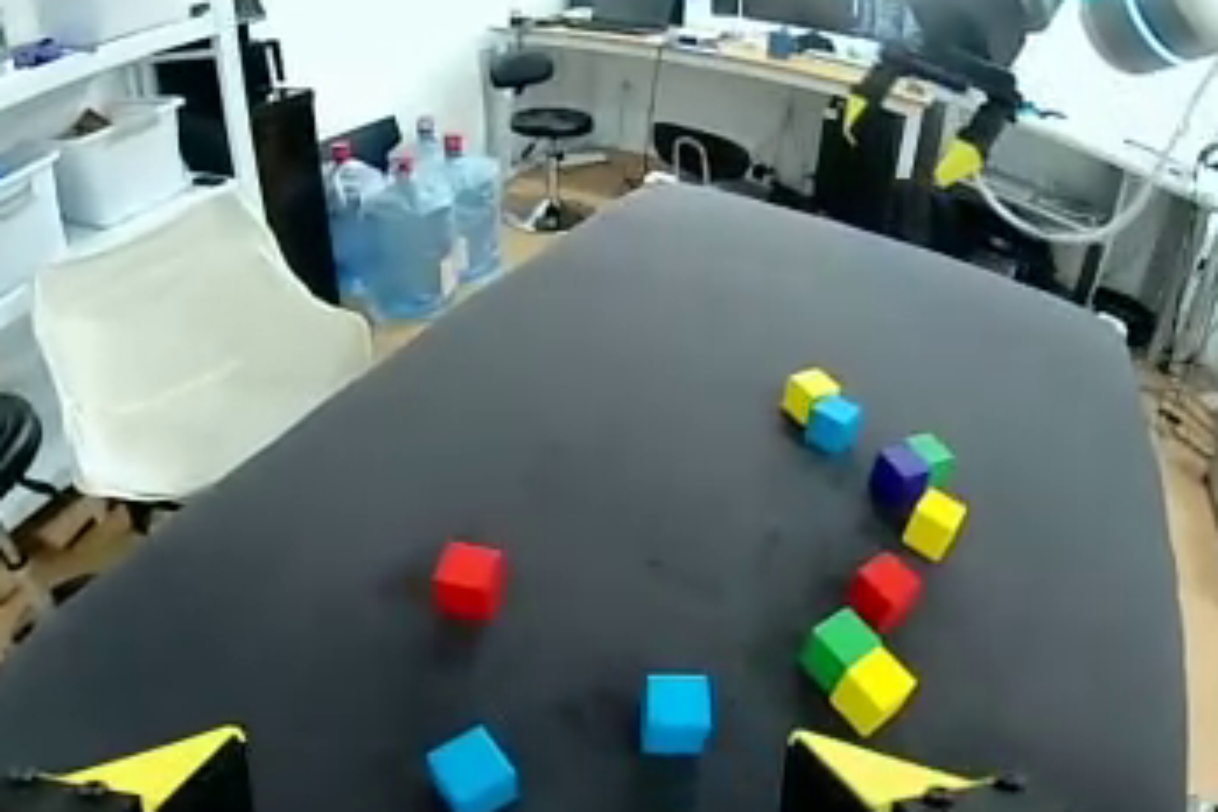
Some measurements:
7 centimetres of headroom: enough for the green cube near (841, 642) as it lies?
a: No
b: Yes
b
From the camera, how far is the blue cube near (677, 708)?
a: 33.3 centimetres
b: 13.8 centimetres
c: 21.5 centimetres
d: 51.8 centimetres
a
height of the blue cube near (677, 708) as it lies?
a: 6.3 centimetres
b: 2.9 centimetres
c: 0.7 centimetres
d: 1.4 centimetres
b
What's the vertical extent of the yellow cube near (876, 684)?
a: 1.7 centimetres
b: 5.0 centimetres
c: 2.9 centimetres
c
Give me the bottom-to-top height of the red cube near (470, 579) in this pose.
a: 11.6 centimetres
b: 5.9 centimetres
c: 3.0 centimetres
c
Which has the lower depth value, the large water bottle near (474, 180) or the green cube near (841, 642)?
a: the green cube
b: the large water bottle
a
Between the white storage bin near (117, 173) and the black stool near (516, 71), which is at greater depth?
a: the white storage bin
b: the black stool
b
